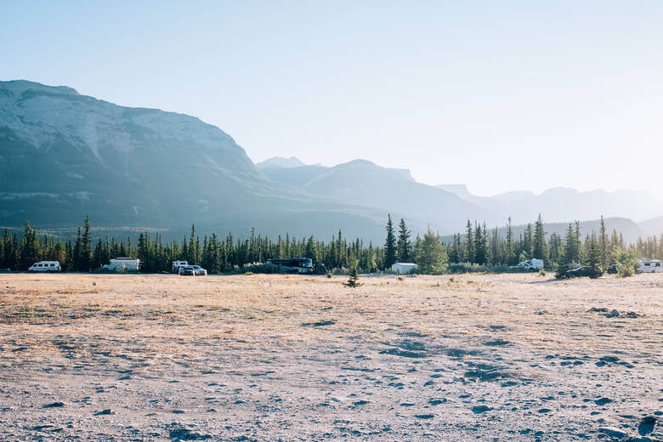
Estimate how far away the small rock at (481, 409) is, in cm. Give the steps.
Edge pixels: (471, 410), (492, 408)
Physical size ≈ 36.1 cm
Size in the image = √((492 − 471)² + (410 − 408)²) = 21 px
Focal length ≈ 460 px
Distance from the camera = focal length × physical size ÷ size in the image = 460 × 36.1 ÷ 21 = 790.8 cm
